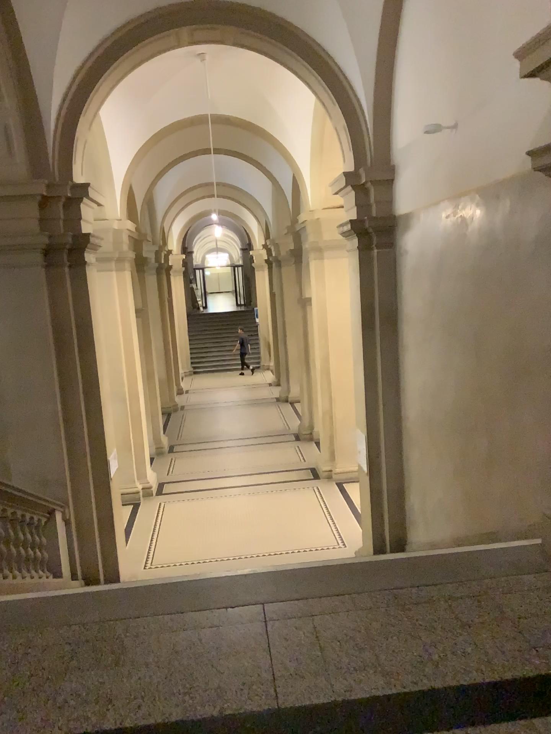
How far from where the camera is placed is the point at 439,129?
4492mm

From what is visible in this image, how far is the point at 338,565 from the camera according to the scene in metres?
3.05

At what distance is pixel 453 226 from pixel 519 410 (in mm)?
1510

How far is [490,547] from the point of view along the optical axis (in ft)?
10.4

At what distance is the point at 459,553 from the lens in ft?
10.1

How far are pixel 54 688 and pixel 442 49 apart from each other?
4503mm

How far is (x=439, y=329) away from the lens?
196 inches

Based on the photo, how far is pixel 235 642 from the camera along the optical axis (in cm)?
250

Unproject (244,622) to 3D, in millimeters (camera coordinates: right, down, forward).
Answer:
(-141, 1113, 2643)

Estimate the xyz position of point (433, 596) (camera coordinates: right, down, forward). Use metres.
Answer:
(0.70, 1.04, 2.75)

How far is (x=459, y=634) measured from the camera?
2.45 m

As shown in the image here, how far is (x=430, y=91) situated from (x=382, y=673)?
13.0 feet

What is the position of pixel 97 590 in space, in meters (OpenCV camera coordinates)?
(-0.87, 1.09, 2.96)

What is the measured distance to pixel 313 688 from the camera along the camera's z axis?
2.20 m

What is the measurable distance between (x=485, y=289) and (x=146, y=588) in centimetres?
289

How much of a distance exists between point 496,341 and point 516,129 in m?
1.33

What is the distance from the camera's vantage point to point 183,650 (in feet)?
8.07
